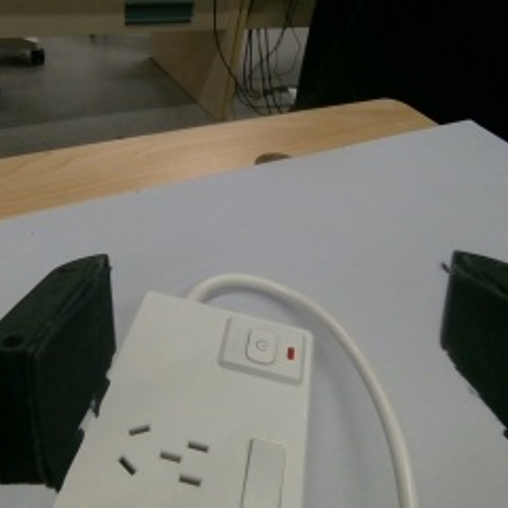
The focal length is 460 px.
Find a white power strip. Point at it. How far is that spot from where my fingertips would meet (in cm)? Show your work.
Where the fingertips would meet: at (268, 284), depth ≈ 11.4 cm
White power strip: at (195, 443), depth ≈ 17.5 cm
Forward = object depth - fingertip depth = 17.5 - 11.4 = 6.1 cm
Right of the fingertips ≈ -2.2 cm
Down from the fingertips ≈ 6.5 cm
Distance = √(forward² + right² + down²) = √(6.1² + (-2.2)² + 6.5²) = 9.2 cm
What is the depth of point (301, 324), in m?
0.258
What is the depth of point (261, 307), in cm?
26.0
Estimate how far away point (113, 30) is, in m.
1.261
